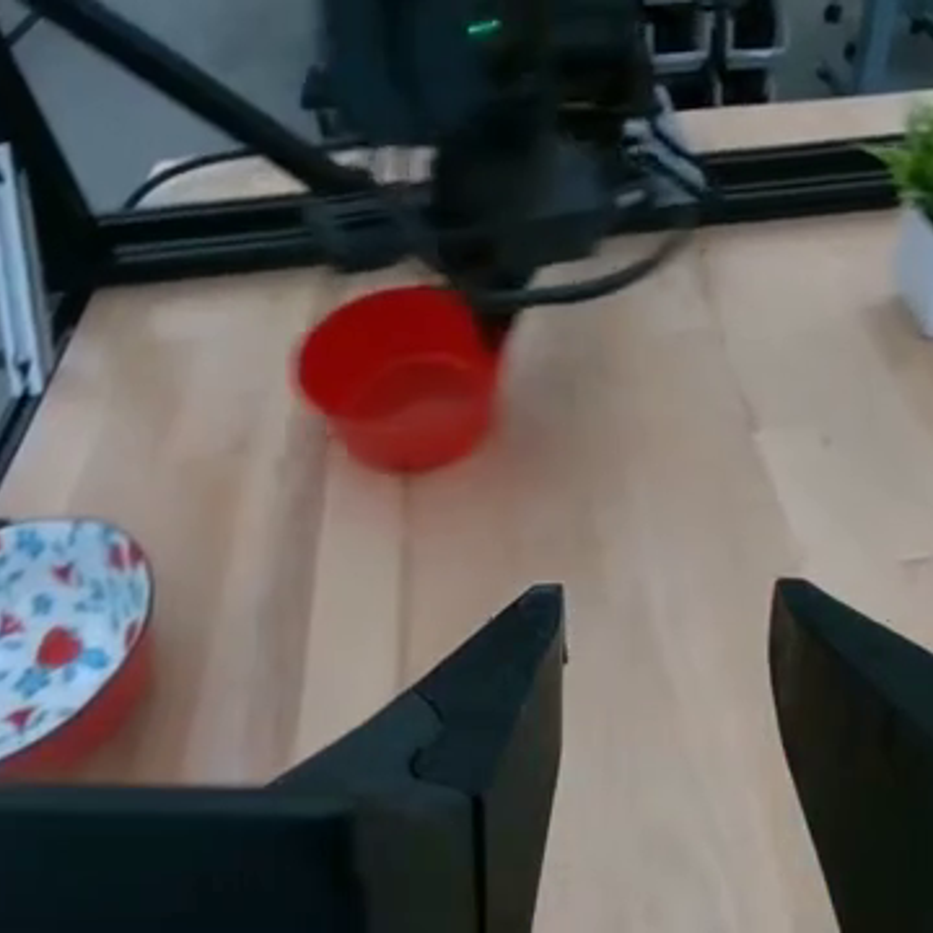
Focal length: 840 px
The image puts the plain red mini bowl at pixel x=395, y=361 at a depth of nineteen inches.
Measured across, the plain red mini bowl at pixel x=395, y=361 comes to four inches.
